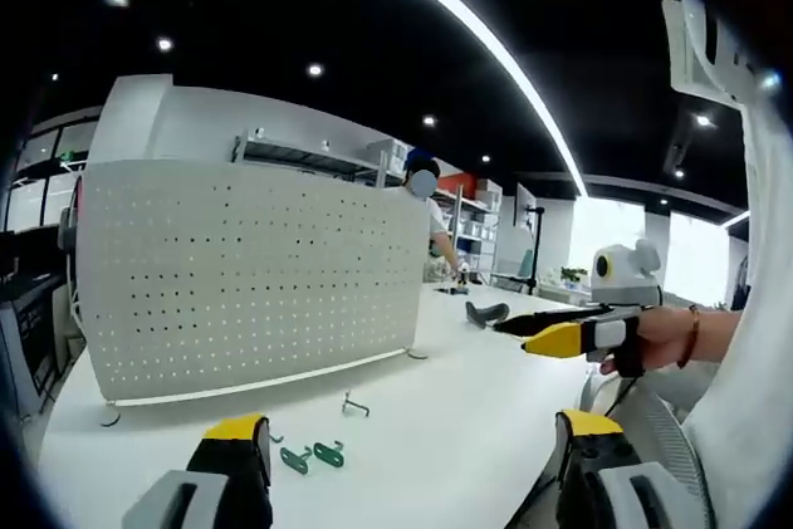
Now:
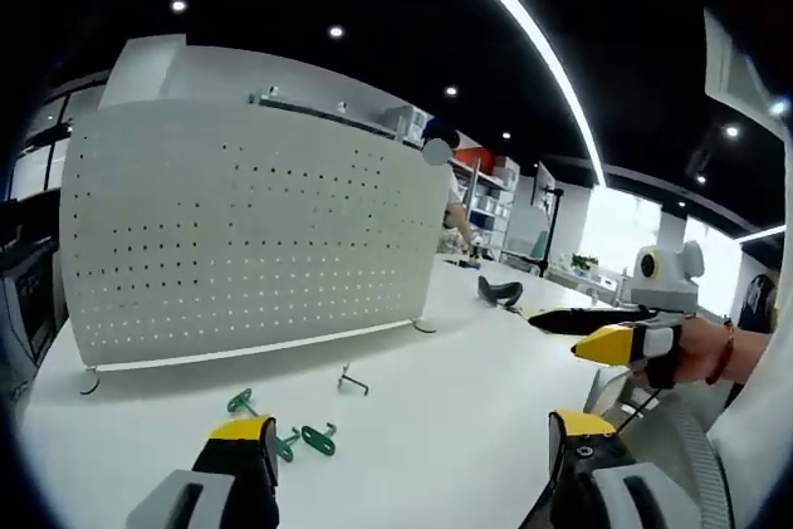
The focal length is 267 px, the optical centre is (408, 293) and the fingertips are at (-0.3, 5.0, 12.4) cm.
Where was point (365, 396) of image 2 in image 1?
[366, 417]
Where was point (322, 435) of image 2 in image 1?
[332, 450]
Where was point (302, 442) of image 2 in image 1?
[314, 458]
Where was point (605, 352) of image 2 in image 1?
[555, 347]
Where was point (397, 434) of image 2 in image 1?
[398, 447]
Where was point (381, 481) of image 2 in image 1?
[386, 487]
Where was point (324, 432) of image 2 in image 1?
[333, 447]
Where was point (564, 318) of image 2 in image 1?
[528, 322]
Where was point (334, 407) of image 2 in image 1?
[341, 427]
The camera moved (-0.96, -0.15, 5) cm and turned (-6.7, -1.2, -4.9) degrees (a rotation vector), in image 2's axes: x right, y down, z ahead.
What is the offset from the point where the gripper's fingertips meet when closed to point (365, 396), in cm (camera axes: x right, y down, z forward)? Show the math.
In image 1: (366, 417)
Lens distortion: too large to triangulate
Depth by eye: about 34.9 cm
Right of the camera: about -6.0 cm
Down from the camera: about 14.3 cm
From the fingertips = (right, down, depth) - fingertips = (-6.0, 14.3, 34.9) - (-0.3, 5.0, 12.4) = (-5.7, 9.3, 22.5) cm
Between the fingers? no
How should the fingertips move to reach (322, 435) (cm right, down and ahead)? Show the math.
In image 1: (332, 450)
Lens distortion: too large to triangulate
Depth by eye: about 24.0 cm
Right of the camera: about -9.0 cm
Down from the camera: about 14.8 cm
From the fingertips = (right, down, depth) - fingertips = (-9.0, 14.8, 24.0) - (-0.3, 5.0, 12.4) = (-8.7, 9.8, 11.6) cm
Between the fingers? no
